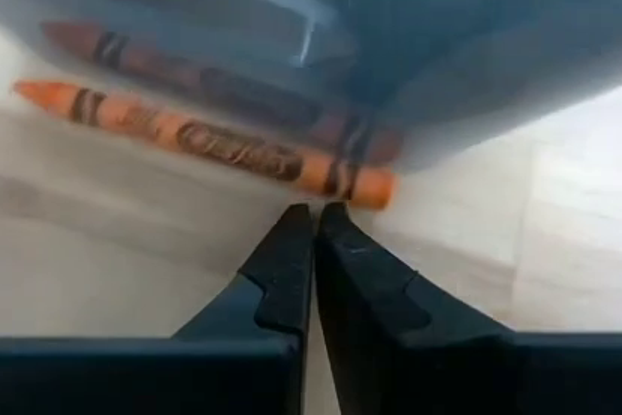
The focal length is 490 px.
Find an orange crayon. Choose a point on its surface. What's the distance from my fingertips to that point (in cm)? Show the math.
Where the fingertips would meet: pixel (321, 239), depth ≈ 10.9 cm
Orange crayon: pixel (202, 139), depth ≈ 11.5 cm
Forward = object depth - fingertip depth = 11.5 - 10.9 = 0.6 cm
Right of the fingertips ≈ -2.7 cm
Down from the fingertips ≈ -2.3 cm
Total distance = √(forward² + right² + down²) = √(0.6² + (-2.7)² + (-2.3)²) = 3.6 cm
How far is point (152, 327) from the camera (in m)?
0.108
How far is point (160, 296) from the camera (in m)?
0.109
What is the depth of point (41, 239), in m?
0.114
